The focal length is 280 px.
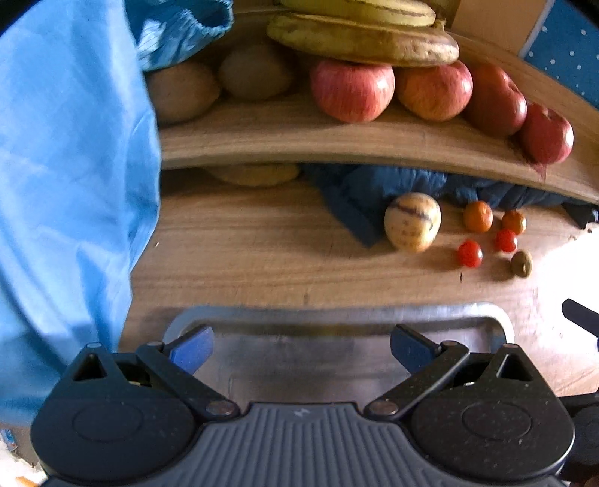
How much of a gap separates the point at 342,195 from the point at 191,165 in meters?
0.124

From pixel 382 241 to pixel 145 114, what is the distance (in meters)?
0.213

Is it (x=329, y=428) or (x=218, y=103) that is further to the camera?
(x=218, y=103)

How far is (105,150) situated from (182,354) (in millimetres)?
135

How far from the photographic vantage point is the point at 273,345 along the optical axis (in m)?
0.204

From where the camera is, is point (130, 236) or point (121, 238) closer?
point (121, 238)

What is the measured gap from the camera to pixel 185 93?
0.166m

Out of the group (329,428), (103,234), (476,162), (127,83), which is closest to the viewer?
(329,428)

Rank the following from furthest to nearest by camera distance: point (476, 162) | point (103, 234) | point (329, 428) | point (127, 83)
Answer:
point (476, 162)
point (103, 234)
point (127, 83)
point (329, 428)

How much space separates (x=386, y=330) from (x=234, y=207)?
168 mm

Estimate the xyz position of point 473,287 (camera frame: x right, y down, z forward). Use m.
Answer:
(0.161, 0.026, 0.225)

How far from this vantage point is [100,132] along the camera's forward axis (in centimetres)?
12.5

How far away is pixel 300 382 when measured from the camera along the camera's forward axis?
0.643 ft

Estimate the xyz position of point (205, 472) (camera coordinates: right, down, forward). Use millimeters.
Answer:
(-18, 40, 39)

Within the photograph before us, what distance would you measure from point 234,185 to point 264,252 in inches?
2.88

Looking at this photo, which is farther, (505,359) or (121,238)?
(121,238)

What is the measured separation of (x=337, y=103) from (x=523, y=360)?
0.177 metres

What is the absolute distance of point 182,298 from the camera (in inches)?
8.49

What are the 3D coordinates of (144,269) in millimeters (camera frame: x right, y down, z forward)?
(-142, 9, 222)

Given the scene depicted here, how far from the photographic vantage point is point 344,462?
0.043 m

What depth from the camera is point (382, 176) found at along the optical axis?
0.206 metres

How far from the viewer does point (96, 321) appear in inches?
6.95

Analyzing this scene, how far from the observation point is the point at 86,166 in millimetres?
132
